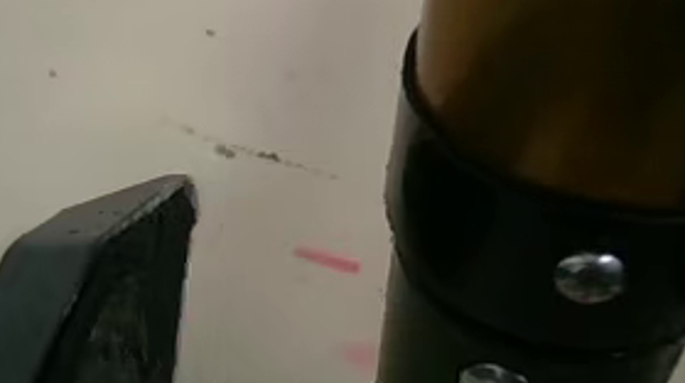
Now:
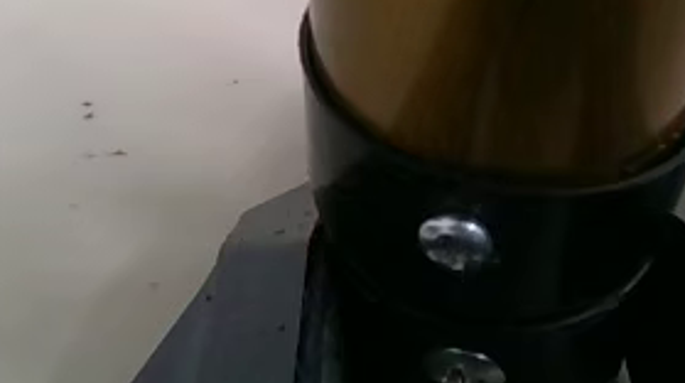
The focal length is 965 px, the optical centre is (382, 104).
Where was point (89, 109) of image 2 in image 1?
hidden
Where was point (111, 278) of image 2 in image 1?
out of view
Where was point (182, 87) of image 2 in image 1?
hidden
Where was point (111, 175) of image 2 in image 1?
out of view
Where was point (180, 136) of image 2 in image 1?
hidden
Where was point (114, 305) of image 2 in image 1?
out of view
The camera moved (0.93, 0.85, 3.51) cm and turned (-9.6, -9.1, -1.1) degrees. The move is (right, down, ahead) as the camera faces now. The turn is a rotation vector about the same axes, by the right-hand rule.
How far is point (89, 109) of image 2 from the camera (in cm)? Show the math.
Same point in image 1: hidden, so can't triangulate
Depth by eye ≈ 12.3 cm
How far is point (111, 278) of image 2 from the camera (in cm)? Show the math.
Same point in image 1: out of view, so can't triangulate
Depth by eye ≈ 10.8 cm
